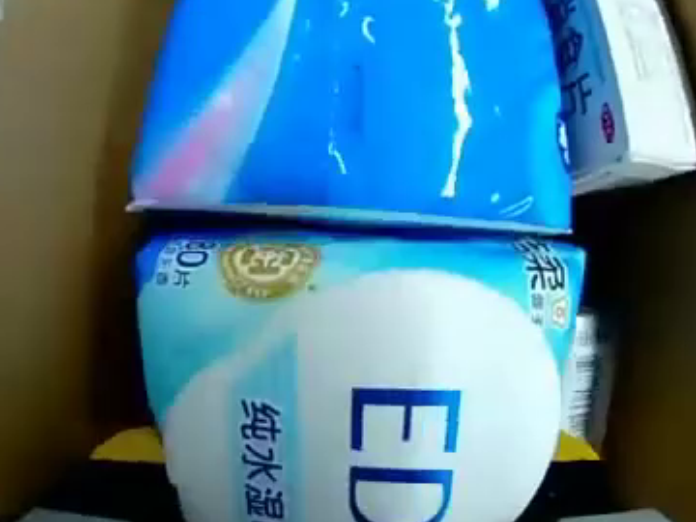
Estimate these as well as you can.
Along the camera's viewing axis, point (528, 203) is 7.6cm out.
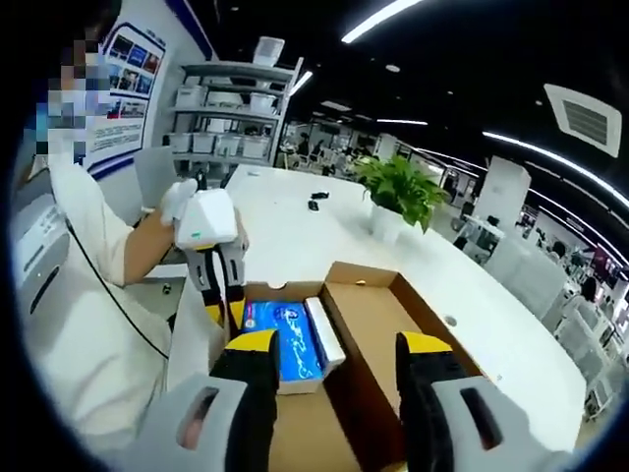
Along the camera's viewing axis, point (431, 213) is 73.0cm out.
